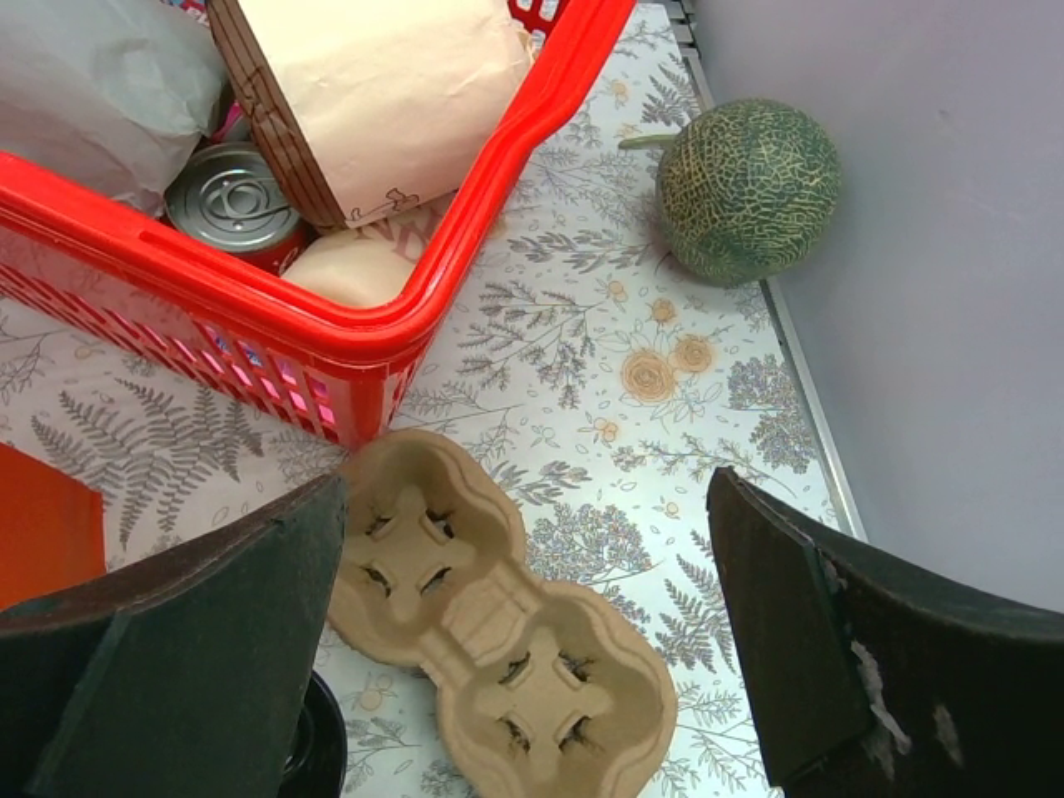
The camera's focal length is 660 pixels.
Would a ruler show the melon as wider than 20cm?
no

